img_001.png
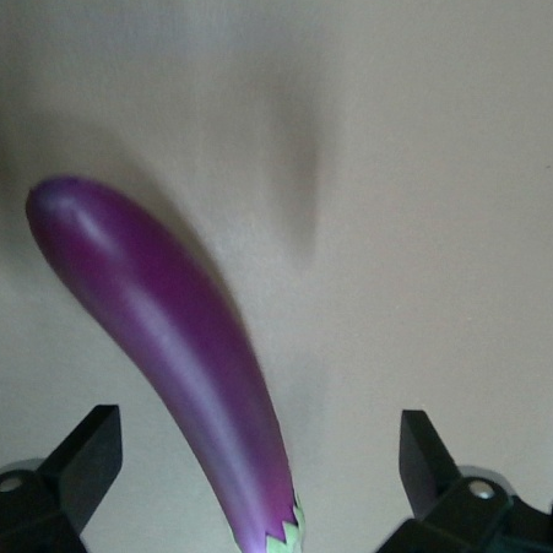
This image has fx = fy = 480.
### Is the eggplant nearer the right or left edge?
left

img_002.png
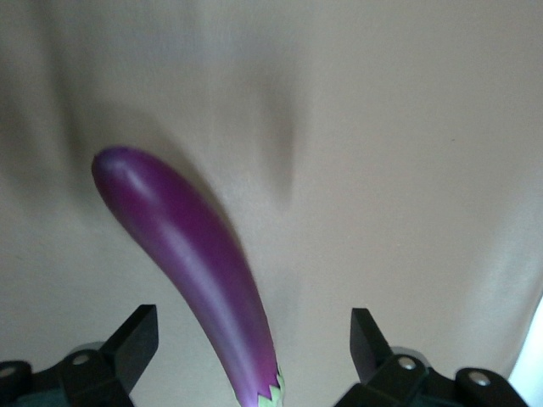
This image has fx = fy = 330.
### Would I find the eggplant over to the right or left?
left

